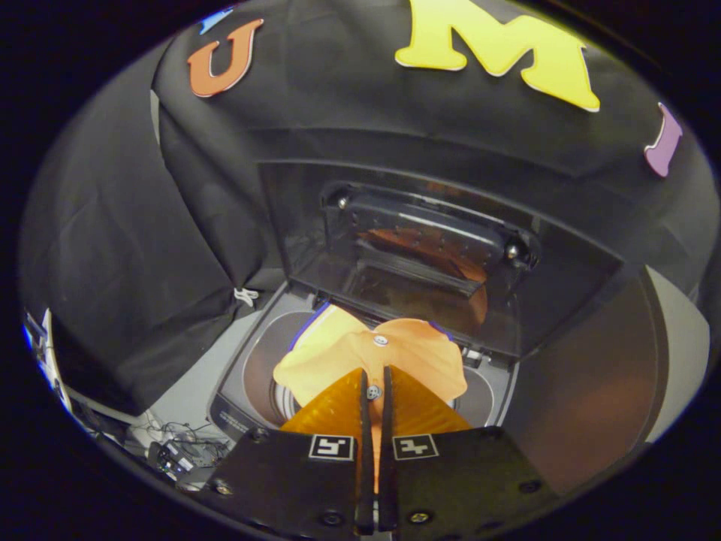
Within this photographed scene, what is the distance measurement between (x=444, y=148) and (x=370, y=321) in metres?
0.384

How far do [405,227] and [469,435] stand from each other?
182mm

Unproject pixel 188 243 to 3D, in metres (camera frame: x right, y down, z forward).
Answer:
(-0.710, -0.130, 0.796)

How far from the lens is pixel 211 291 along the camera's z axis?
39.71 inches

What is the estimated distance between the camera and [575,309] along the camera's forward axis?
0.174 metres

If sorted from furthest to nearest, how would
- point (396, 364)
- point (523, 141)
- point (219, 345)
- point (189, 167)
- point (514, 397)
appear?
point (219, 345) → point (189, 167) → point (523, 141) → point (514, 397) → point (396, 364)

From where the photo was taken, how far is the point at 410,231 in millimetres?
204

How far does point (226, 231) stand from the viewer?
0.859m

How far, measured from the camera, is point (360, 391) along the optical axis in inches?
4.36

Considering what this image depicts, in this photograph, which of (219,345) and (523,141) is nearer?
(523,141)

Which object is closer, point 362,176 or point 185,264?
point 362,176

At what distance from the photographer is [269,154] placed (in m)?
0.538

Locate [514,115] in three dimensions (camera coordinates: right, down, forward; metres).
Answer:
(0.264, -0.321, 0.269)

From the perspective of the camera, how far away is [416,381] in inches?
4.68

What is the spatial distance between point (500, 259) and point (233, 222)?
915 millimetres

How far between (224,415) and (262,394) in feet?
0.245

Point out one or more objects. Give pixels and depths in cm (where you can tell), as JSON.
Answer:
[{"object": "raised washing machine lid", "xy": [418, 263]}, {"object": "orange garment", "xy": [372, 353], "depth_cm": 14.5}]

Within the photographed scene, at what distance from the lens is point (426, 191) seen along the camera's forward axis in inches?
6.86
